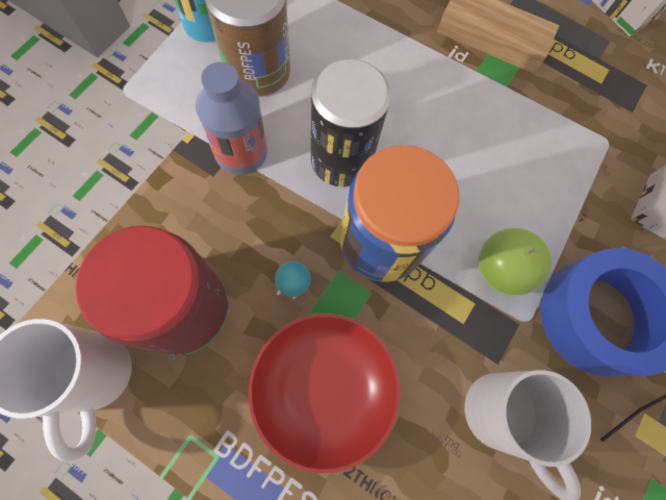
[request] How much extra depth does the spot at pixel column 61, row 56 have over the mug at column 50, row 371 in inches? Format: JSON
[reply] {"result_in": 45.0}
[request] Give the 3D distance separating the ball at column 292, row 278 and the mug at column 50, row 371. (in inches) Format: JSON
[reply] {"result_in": 9.0}
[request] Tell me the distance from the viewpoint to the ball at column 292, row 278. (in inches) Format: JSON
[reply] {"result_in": 16.1}
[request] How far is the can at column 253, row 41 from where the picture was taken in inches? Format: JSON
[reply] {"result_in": 16.3}
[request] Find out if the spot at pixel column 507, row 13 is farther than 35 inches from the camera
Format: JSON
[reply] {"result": false}
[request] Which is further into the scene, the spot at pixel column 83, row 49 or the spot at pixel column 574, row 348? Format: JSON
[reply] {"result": "spot at pixel column 83, row 49"}
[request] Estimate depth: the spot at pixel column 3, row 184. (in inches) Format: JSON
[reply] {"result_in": 54.8}
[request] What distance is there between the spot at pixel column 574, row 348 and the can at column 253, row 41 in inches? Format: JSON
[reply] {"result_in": 16.1}
